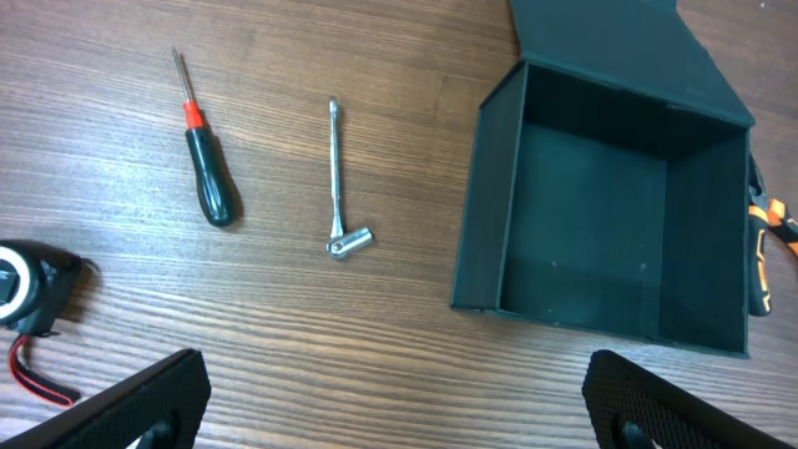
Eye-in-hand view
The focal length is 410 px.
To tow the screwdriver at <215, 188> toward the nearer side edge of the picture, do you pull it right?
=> No
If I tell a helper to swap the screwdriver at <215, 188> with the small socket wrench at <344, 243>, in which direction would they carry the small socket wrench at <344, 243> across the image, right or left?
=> Left
